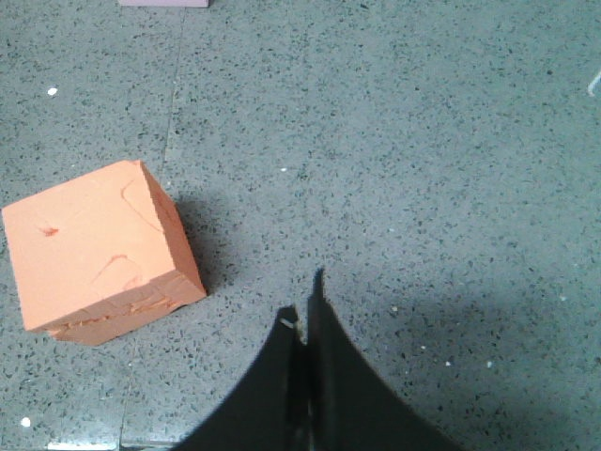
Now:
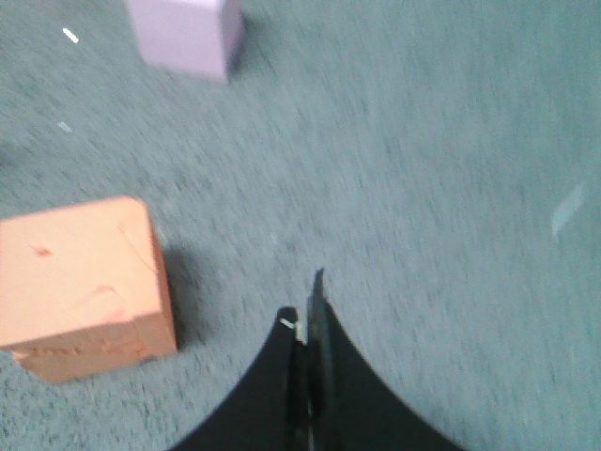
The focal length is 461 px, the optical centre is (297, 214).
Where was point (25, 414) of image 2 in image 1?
[79, 375]
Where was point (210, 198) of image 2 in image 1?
[212, 139]
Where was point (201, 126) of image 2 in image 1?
[189, 63]
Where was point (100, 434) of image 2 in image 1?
[150, 382]
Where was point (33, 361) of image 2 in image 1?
[67, 333]
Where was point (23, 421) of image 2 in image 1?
[79, 381]
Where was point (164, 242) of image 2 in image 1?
[174, 193]
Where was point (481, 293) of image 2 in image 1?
[510, 187]
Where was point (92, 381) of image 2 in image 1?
[133, 335]
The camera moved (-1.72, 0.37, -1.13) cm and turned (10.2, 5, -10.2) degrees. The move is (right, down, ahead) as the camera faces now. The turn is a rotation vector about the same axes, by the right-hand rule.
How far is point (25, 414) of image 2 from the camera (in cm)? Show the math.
Match in image 1: (79, 375)
Lens distortion: small
Corrected for the turn = (79, 375) rotated by (-10.2, -5, 10.2) degrees = (-29, 433)
Shift in x = -29 - 25 = -54 px
Pixels from centre = -29 - 297 = -326 px
Depth = (focal length · move right - pixels from centre · move ahead) / shift = (461 · (-1.72) - (-326) · (-1.13)) / (-54) = (-792.92 - 368.38) / (-54) = -1161.3 / (-54) = 21.5 cm
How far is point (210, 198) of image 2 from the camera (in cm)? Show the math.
Match in image 1: (212, 139)
Lens distortion: small
Corrected for the turn = (212, 139) rotated by (-10.2, -5, 10.2) degrees = (179, 203)
Shift in x = 179 - 210 = -31 px
Pixels from centre = 179 - 297 = -118 px
Depth = (focal length · move right - pixels from centre · move ahead) / shift = (461 · (-1.72) - (-118) · (-1.13)) / (-31) = (-792.92 - 133.34) / (-31) = -926.26 / (-31) = 29.9 cm
